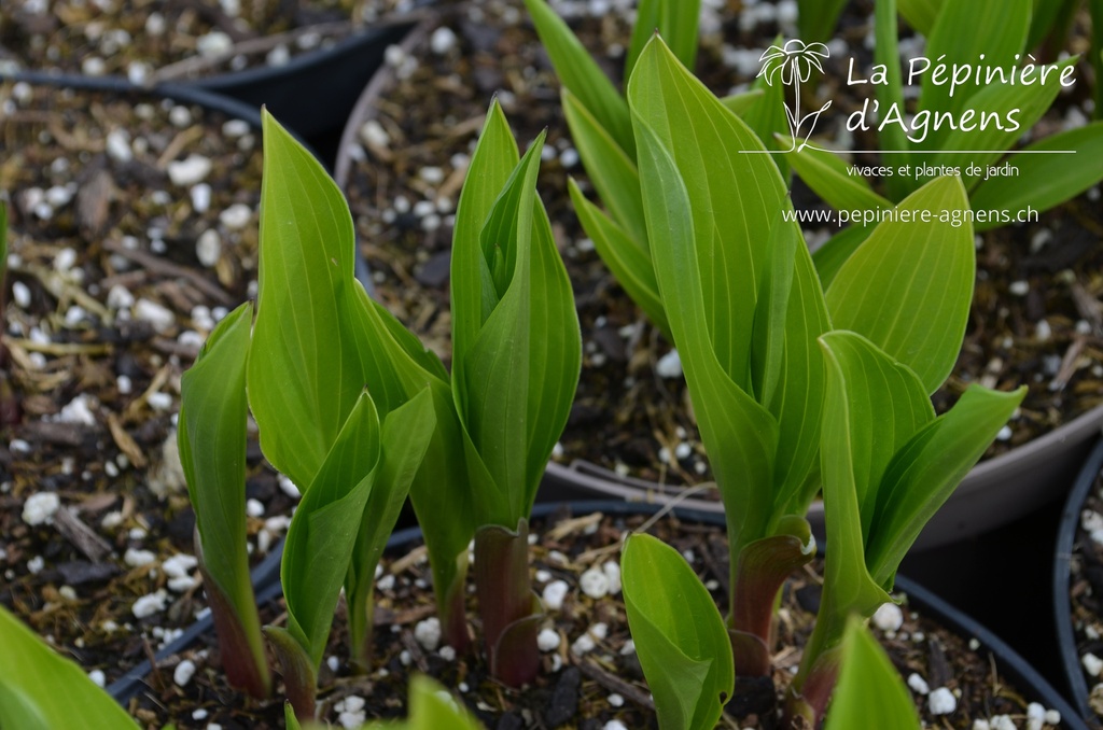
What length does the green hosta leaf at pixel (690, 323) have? 6.8 centimetres.
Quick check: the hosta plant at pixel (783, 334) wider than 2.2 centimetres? Yes.
